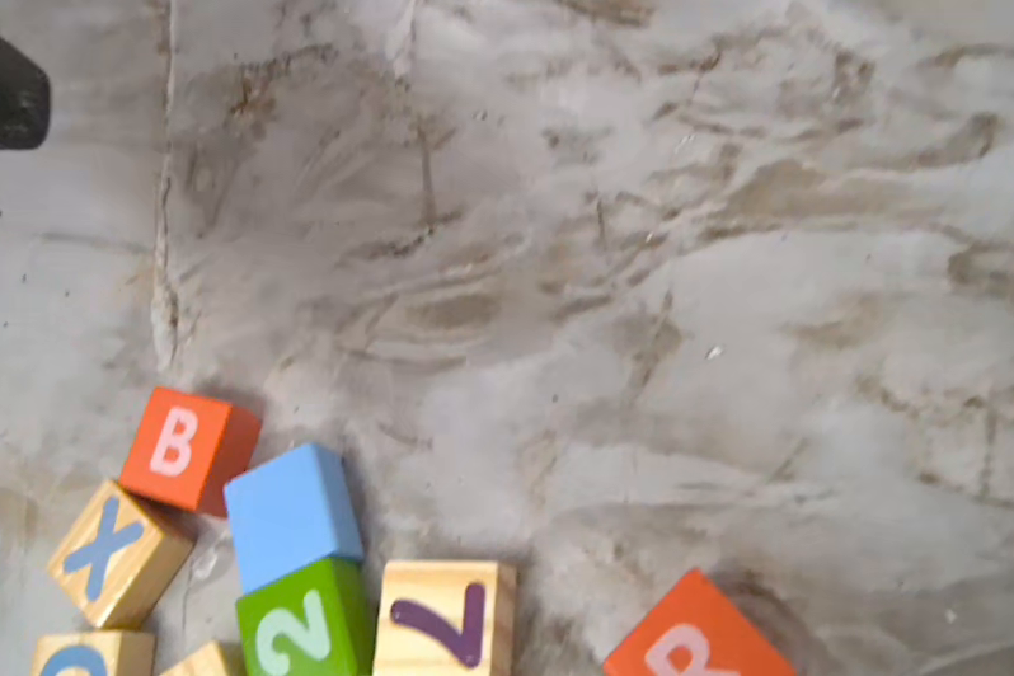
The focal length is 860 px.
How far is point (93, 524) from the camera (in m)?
0.24
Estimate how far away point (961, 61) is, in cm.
21.6
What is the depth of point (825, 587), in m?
0.19
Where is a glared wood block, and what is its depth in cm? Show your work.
Pixel: (449, 601)
Edges: (380, 622), (513, 634)
Apparent size = sqrt((513 - 380)^2 + (634 - 622)^2) = 134 px
Actual size: about 3.2 cm
Depth = focal length * actual size / apparent size = 860 * 3.2 / 134 = 20.5 cm
